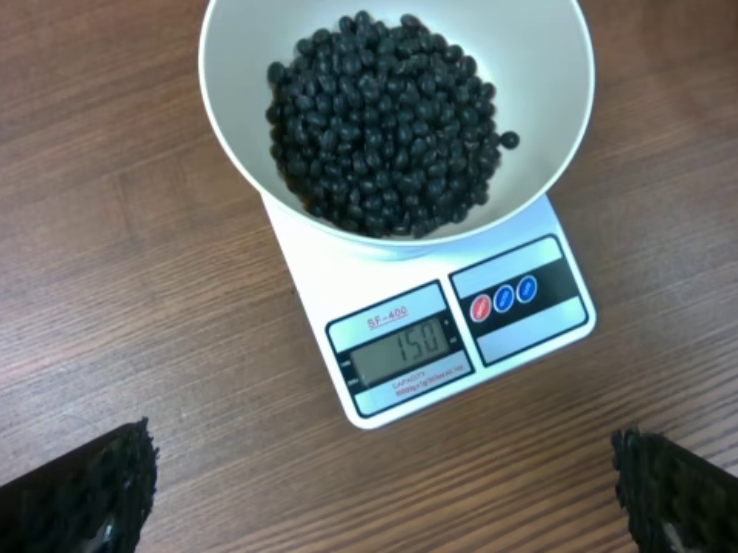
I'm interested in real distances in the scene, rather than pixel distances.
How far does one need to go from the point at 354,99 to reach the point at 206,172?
0.112 m

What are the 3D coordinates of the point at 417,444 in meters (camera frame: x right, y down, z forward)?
(0.028, 0.095, 0.280)

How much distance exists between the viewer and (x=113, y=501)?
0.281 feet

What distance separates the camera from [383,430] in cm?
28.1

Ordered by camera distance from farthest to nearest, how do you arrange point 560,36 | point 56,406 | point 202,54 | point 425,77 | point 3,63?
point 3,63 → point 56,406 → point 425,77 → point 560,36 → point 202,54

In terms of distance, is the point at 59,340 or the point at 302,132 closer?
the point at 302,132

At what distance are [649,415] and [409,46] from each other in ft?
0.825

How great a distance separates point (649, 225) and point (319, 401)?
231 millimetres

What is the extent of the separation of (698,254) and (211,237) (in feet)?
0.989

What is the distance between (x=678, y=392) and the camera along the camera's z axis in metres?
0.286

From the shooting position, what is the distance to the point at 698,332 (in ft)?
0.961

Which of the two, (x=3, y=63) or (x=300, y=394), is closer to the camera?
(x=300, y=394)

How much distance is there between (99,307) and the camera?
292mm

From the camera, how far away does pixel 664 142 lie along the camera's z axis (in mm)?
315

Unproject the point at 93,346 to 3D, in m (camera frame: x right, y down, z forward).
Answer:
(-0.155, 0.039, 0.288)

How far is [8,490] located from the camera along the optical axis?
2.71 inches

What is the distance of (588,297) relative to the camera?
27.8cm

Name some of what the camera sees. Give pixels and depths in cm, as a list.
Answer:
- small white rectangular digital scale [521, 332]: 27.5 cm
- round white bowl [551, 106]: 23.6 cm
